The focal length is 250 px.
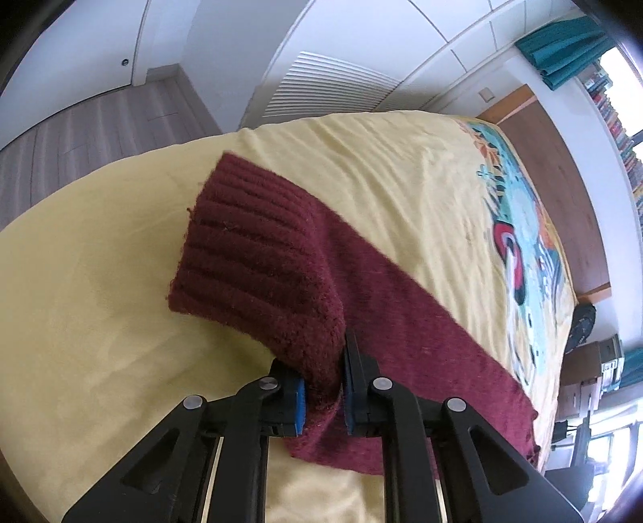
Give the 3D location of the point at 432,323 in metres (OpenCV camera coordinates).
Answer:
(0.108, 0.053, 0.222)

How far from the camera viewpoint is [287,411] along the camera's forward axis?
6.6 centimetres

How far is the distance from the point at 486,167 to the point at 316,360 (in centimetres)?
87.5

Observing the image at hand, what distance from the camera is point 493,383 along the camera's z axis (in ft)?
0.813

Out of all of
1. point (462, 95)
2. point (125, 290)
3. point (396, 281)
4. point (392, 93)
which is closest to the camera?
point (125, 290)

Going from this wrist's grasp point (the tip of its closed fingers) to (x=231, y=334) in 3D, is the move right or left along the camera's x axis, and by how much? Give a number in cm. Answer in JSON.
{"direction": "left", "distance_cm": 5.9}

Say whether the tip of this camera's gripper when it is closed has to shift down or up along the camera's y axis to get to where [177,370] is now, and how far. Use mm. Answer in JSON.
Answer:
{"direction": "down", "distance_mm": 28}

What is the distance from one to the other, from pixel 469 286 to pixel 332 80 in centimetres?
70.2

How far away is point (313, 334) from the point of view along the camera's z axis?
92mm

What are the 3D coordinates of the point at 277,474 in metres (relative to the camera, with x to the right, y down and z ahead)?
(-0.031, 0.138, 0.121)

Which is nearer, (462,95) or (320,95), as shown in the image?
(320,95)

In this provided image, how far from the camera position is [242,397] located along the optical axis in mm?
66

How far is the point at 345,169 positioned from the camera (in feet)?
0.886

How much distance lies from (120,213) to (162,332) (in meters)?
0.100

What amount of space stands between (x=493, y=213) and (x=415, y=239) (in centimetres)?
39.3

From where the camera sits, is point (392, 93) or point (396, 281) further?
point (392, 93)

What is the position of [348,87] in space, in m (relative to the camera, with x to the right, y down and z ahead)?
(0.086, -0.633, 0.682)

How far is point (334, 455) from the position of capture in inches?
5.00

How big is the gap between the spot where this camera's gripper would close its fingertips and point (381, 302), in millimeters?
87

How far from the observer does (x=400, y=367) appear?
189mm

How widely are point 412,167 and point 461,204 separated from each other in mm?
130

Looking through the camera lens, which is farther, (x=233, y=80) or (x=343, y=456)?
(x=233, y=80)

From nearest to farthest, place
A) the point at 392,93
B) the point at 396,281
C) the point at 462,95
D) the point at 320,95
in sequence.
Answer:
1. the point at 396,281
2. the point at 320,95
3. the point at 392,93
4. the point at 462,95

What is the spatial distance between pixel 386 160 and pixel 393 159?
0.062ft

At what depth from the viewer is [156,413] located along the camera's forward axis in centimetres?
10.6

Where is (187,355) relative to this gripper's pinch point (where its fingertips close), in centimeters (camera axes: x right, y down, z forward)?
(-8.5, 1.9, 0.0)

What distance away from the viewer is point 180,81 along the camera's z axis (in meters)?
0.764
